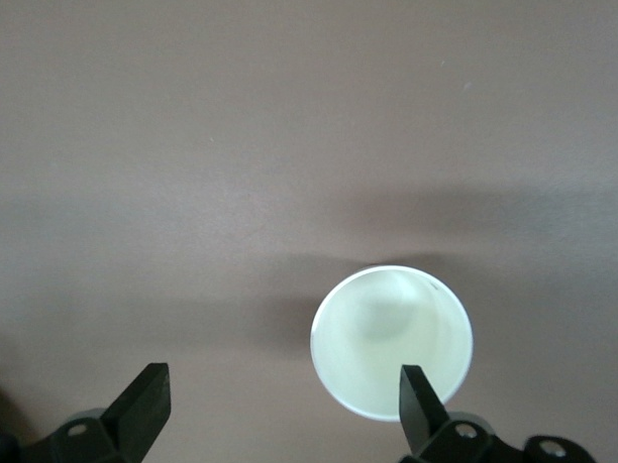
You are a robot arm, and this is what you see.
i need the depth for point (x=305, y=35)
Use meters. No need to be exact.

approximately 0.27m

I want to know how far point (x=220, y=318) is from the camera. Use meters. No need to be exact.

approximately 0.28m

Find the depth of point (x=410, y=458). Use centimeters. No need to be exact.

approximately 9cm

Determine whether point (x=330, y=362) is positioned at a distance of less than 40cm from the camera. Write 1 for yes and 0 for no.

1

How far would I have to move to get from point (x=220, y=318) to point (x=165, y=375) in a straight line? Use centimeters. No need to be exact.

approximately 14cm

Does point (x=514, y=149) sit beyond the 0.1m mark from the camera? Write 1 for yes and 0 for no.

1

